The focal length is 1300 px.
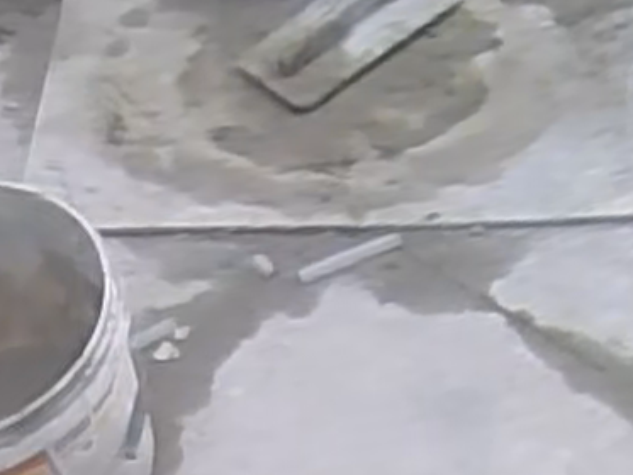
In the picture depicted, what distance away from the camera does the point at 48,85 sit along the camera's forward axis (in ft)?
5.64

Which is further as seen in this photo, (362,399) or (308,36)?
(308,36)

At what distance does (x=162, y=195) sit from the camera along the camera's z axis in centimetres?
159.3

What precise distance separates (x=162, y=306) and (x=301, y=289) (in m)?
0.17

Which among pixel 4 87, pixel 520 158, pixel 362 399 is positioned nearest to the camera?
pixel 362 399

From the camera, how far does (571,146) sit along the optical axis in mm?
1549

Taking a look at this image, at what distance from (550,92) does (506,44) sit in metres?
0.11

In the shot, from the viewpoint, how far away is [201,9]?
5.699ft

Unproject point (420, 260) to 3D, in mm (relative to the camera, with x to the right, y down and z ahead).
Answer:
(121, 27, 1515)

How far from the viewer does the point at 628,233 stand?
1486 mm

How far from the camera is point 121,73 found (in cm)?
171.7

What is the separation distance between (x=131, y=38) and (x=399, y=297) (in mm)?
540

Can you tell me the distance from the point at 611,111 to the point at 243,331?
1.717 ft

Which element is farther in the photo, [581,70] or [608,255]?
[581,70]

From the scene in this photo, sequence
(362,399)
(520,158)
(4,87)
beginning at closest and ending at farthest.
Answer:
(362,399), (520,158), (4,87)

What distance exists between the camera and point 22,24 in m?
1.84

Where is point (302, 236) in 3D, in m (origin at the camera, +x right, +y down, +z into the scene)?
(-0.016, -0.001, 1.538)

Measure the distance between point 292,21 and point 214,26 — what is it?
0.361 feet

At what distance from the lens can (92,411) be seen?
3.783ft

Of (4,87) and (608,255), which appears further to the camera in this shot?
(4,87)

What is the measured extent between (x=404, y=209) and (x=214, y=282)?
0.24 m

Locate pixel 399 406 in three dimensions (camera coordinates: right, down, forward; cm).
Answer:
(9.0, 18.3, 140.5)

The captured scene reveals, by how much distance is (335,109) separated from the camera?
1.63 m
